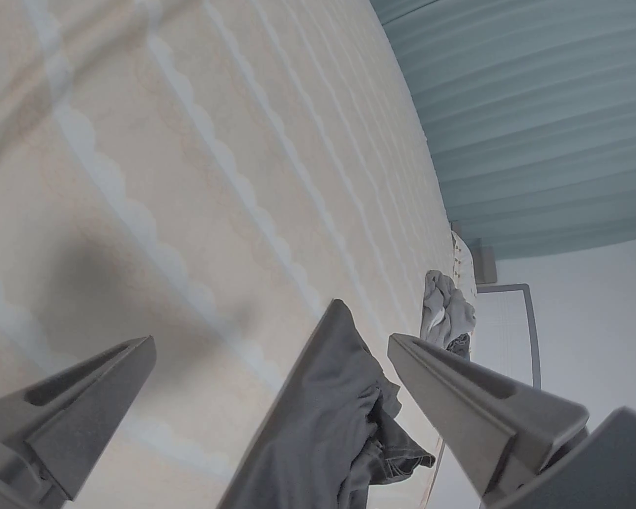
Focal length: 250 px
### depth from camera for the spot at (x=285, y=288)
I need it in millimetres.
I'd say 207mm.

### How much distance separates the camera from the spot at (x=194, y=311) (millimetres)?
The camera is 138mm from the spot at (x=194, y=311).

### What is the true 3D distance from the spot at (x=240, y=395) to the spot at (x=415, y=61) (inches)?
About 62.5in apart.

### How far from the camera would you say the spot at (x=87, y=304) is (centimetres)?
Roughly 8.7cm from the viewpoint.

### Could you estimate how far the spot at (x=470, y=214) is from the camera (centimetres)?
Maybe 160.6cm.

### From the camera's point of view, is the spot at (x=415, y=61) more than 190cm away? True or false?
False.

